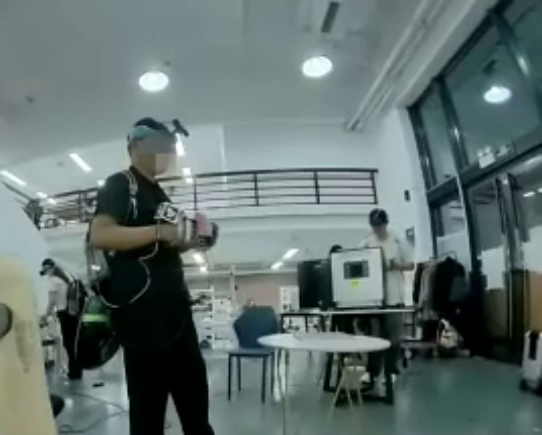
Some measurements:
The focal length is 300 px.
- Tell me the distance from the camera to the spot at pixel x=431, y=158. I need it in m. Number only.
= 5.46
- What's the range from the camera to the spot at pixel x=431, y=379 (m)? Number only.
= 2.86
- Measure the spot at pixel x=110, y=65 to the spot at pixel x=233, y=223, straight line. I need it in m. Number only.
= 3.85
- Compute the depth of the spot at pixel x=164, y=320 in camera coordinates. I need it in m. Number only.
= 1.12
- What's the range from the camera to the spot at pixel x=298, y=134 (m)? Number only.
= 7.03
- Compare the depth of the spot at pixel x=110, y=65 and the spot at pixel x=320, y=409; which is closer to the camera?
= spot at pixel x=320, y=409
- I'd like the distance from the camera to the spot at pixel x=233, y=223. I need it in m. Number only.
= 6.20
